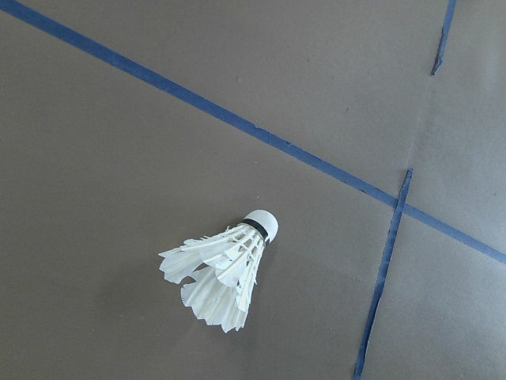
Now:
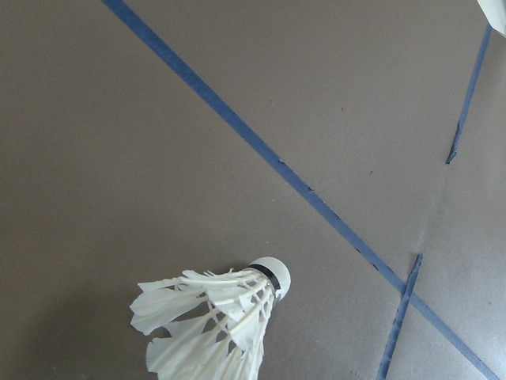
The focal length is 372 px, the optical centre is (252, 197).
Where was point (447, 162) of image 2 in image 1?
[432, 74]
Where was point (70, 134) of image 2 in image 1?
[85, 159]
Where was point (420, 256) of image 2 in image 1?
[409, 170]
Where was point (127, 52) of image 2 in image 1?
[108, 81]
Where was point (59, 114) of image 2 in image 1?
[74, 147]
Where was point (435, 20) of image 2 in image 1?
out of view
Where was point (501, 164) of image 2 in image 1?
[501, 53]
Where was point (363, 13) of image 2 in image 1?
out of view
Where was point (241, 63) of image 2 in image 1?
[202, 53]
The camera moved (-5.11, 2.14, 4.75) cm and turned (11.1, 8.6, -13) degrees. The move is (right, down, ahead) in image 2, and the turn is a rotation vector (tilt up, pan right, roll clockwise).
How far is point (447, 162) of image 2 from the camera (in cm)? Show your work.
Same point in image 1: (432, 74)
Lens distortion: small
With the camera's turn undone = (432, 74) rotated by (-11.1, -8.6, 13) degrees = (376, 188)
Parallax in x = 376 - 447 = -71 px
Pixels from centre = 376 - 252 = 124 px
Depth = (focal length · move right - pixels from centre · move ahead) / parallax = (372 · (-5.11) - 124 · 4.75) / (-71) = (-1900.92 - 589) / (-71) = -2489.92 / (-71) = 35.1 cm
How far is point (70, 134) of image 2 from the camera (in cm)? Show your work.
Same point in image 1: (85, 159)
Lens distortion: small
With the camera's turn undone = (85, 159) rotated by (-11.1, -8.6, 13) degrees = (21, 185)
Parallax in y = 185 - 134 = 51 px
Pixels from centre = 185 - 197 = -12 px
Depth = (focal length · move down - pixels from centre · move ahead) / parallax = (372 · 2.14 - (-12) · 4.75) / 51 = (796.08 - (-57)) / 51 = 853.08 / 51 = 16.7 cm
